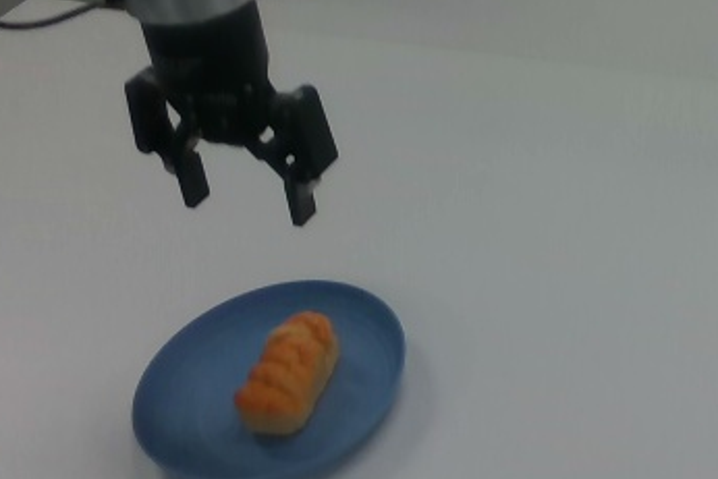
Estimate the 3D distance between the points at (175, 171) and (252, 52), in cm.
13.2
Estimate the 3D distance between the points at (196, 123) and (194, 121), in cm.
0.4
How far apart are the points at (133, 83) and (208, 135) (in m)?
0.063
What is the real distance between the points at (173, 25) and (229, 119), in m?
0.074
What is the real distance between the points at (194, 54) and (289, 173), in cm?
10.6
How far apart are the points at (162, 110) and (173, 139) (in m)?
0.032
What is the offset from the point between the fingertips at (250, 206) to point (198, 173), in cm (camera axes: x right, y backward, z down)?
-4.0, -1.1, -2.3
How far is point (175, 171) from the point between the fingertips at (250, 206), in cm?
5.8
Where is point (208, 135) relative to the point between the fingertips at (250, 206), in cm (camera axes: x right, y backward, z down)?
-2.0, 3.7, -5.1
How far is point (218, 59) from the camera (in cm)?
80.9
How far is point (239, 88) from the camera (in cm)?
83.3
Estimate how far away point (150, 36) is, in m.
0.807
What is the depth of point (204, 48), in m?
0.802
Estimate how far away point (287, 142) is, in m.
0.867
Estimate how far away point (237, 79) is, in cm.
82.1
